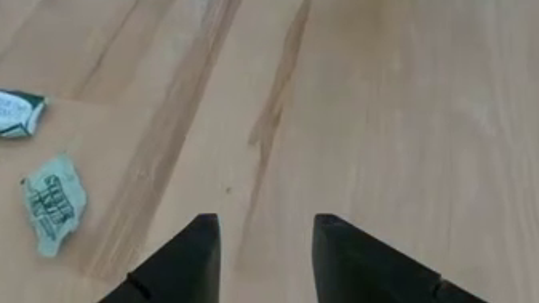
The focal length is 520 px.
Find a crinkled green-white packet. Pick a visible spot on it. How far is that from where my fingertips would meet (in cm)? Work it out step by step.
Where the fingertips would meet: pixel (263, 234), depth ~ 10.9 cm
Crinkled green-white packet: pixel (53, 189), depth ~ 26.1 cm
Ahead = object depth - fingertip depth = 26.1 - 10.9 = 15.2 cm
Right of the fingertips ~ -9.1 cm
Down from the fingertips ~ 0.4 cm
Straight-line distance = sqrt(ahead**2 + right**2 + down**2) = sqrt(15.2**2 + (-9.1)**2 + 0.4**2) = 17.7 cm
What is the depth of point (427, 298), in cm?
6.8
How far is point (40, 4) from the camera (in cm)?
36.5
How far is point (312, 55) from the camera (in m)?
0.324
